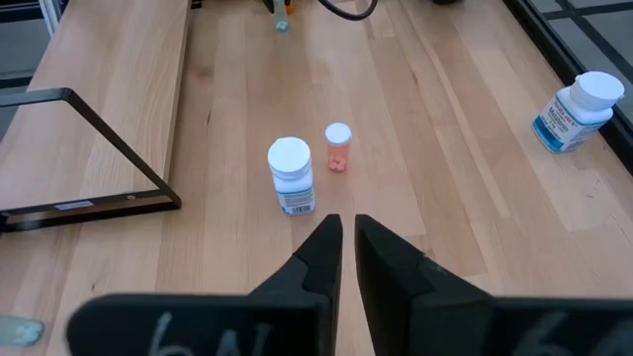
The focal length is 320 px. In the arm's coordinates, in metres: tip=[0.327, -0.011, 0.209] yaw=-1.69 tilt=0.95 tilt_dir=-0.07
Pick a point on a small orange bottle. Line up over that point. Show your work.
Small orange bottle: pixel (337, 148)
Where the gripper would land: (344, 328)
Gap right in the image ≈ 0.001 m
Gap up in the image ≈ 0.163 m
Image right, in the arm's axes = (cos(yaw), sin(yaw)) = (cos(-1.69), sin(-1.69)) = (-0.119, -0.993)
Image up, in the arm's axes = (-sin(yaw), cos(yaw)) = (0.993, -0.119)
Move = gap right × image right + gap up × image up = 0.001 × (-0.119, -0.993) + 0.163 × (0.993, -0.119) = (0.162, -0.020) m
New position = tip + move = (0.327, -0.011) + (0.162, -0.020) = (0.489, -0.031) m
Length of the move = √(0.162² + (-0.020)²) = 0.163 m
Lined up already (within 0.02 m)? 0.163 ≥ 0.02, so no
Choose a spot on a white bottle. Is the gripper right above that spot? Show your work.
White bottle: pixel (292, 174)
Where the gripper would land: (344, 328)
Gap right in the image ≈ -0.041 m
Gap up in the image ≈ 0.113 m
Image right, in the arm's axes = (cos(yaw), sin(yaw)) = (cos(-1.69), sin(-1.69)) = (-0.119, -0.993)
Image up, in the arm's axes = (-sin(yaw), cos(yaw)) = (0.993, -0.119)
Move = gap right × image right + gap up × image up = -0.041 × (-0.119, -0.993) + 0.113 × (0.993, -0.119) = (0.117, 0.027) m
New position = tip + move = (0.327, -0.011) + (0.117, 0.027) = (0.444, 0.016) m
Length of the move = √(0.117² + 0.027²) = 0.120 m
Lined up (within 0.02 m)? 0.120 ≥ 0.02, so no
